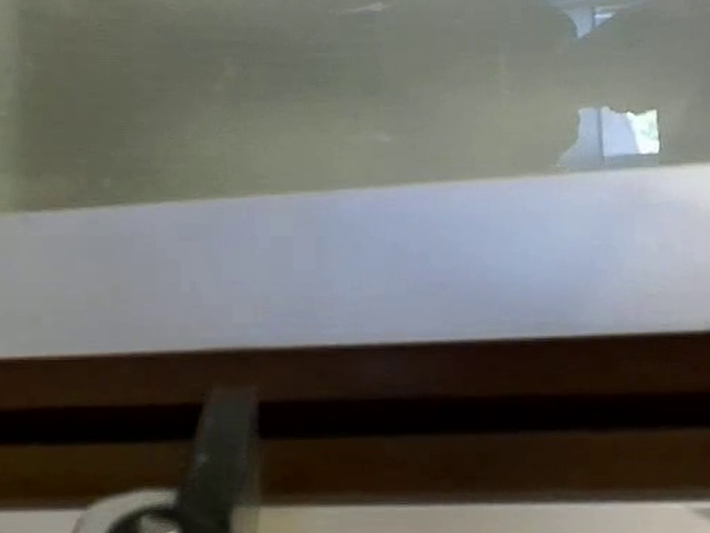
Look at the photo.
How far into the scene is the point at (427, 167), counting from the camera? -> Looking through the camera, the point at (427, 167) is about 0.189 m away.
If I'm looking through this camera, how far away is the point at (86, 259)? -> From the viewpoint of this photo, the point at (86, 259) is 0.173 m away.
depth of the point at (183, 103) -> The depth of the point at (183, 103) is 0.196 m.
what depth is the point at (30, 446) at -> The point at (30, 446) has a depth from the camera of 0.199 m.
Tell me how far it is between the point at (53, 363) and the point at (183, 103). -> Between the point at (53, 363) and the point at (183, 103), the distance is 0.055 m.
Does the point at (53, 363) sit beyond the 0.3 m mark from the camera? Return a boolean. -> False
Quick check: how far is the point at (30, 446) from the point at (320, 155)? -> In the real scene, the point at (30, 446) and the point at (320, 155) are separated by 0.078 m, point to point.
how far away is the point at (320, 155) from the camera in this shot -> By my estimate, the point at (320, 155) is 0.192 m from the camera.
